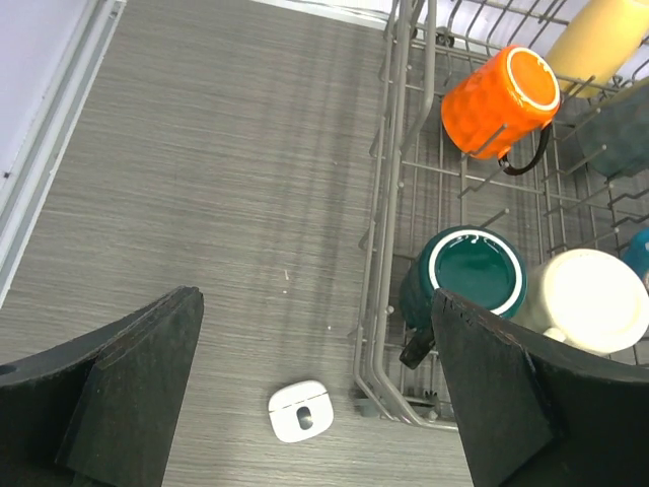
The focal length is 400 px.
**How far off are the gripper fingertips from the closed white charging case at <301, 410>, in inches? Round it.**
9 inches, roughly.

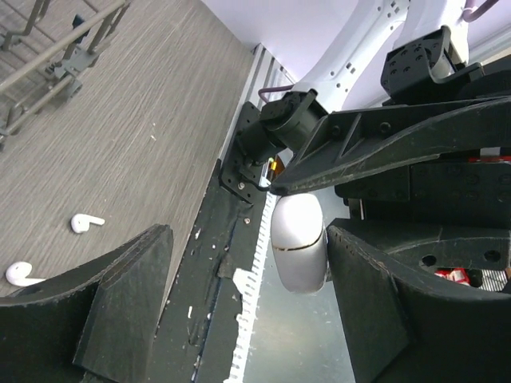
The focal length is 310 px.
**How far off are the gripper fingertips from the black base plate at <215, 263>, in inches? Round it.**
11 inches, roughly.

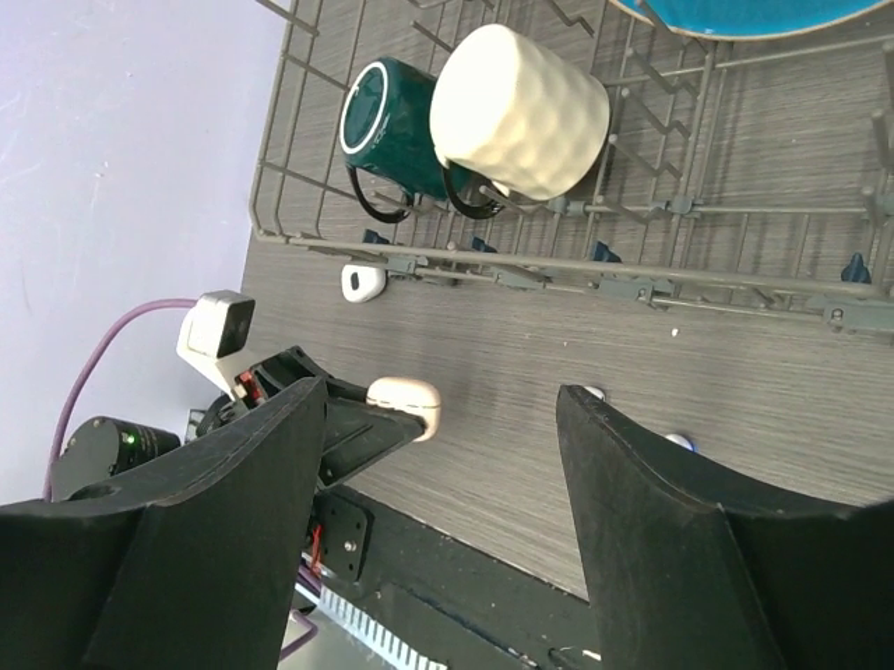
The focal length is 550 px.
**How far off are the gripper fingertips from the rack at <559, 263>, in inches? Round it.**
4 inches, roughly.

